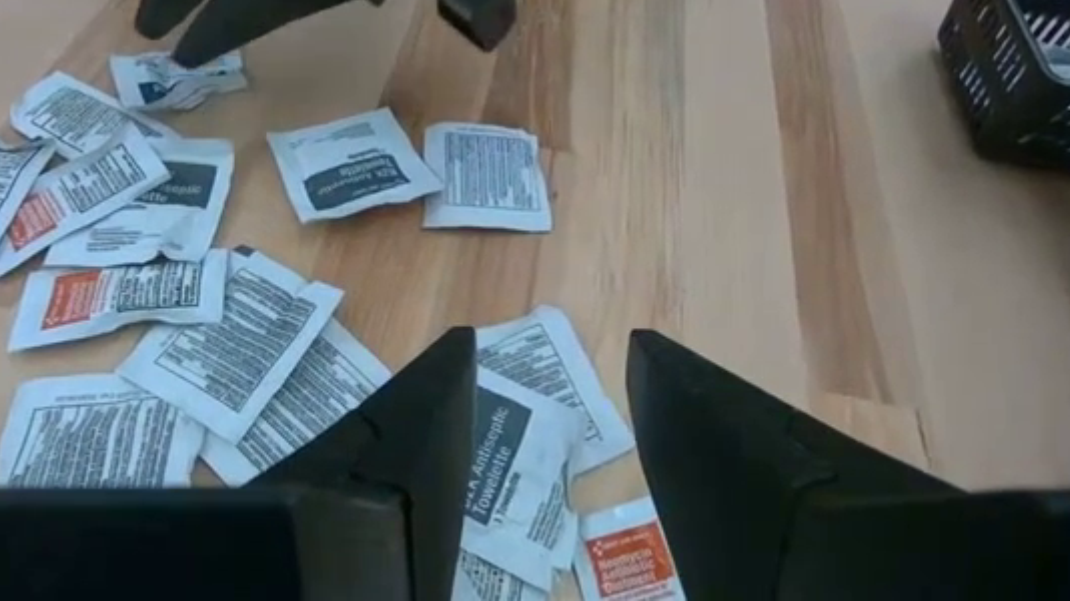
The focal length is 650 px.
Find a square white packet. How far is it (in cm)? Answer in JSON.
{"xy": [479, 157], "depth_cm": 26.1}
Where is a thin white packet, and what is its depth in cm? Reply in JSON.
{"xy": [79, 303], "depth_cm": 20.2}
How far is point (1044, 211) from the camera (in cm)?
28.2
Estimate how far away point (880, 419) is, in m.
0.217
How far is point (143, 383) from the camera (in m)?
0.186
